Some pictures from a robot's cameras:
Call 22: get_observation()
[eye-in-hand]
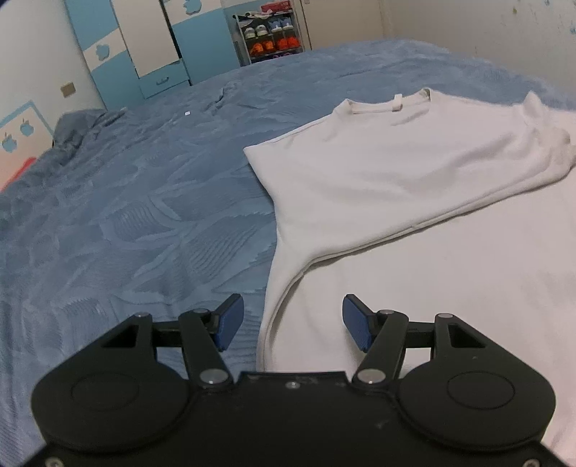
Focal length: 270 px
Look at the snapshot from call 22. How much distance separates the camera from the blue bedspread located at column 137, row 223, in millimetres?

311 millimeters.

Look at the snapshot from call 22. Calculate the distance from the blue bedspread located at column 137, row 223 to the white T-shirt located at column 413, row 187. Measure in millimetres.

330 millimeters.

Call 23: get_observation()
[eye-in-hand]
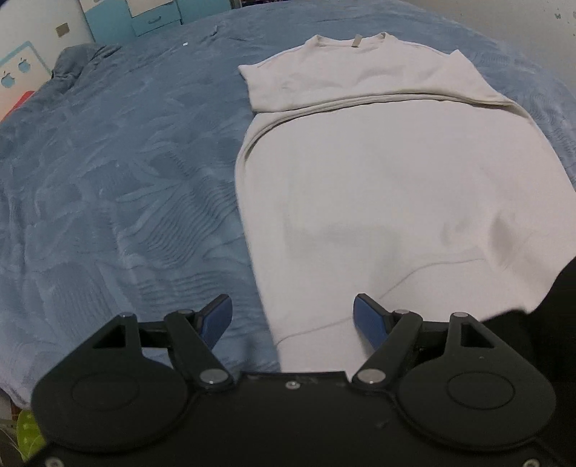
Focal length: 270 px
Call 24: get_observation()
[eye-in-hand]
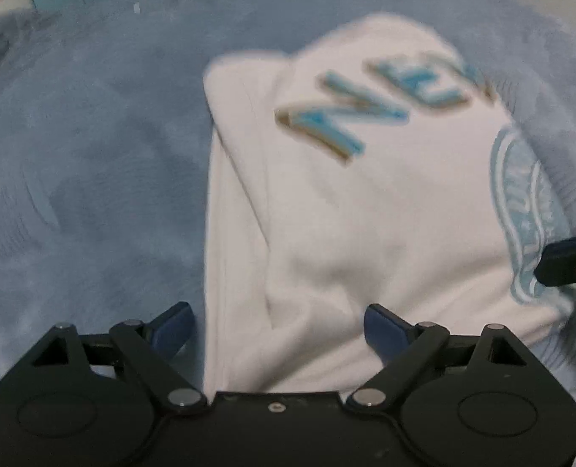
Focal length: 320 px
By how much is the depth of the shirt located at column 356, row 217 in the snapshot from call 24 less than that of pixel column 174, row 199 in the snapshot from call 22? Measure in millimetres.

153 millimeters.

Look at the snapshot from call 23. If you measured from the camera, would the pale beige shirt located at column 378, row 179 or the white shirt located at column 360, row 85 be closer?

The pale beige shirt.

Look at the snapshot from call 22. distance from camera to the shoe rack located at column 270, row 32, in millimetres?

1669 millimeters.

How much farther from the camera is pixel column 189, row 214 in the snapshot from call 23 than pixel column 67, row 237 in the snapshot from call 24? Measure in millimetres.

47 millimeters.

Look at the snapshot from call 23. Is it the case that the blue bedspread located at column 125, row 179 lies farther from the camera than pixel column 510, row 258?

Yes.

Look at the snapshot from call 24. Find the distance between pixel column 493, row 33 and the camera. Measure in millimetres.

341 millimeters.

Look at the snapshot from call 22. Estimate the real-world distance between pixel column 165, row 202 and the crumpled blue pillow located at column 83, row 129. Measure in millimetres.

922 millimeters.

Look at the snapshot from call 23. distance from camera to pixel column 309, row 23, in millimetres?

525 millimeters.

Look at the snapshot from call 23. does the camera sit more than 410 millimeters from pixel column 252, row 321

No.

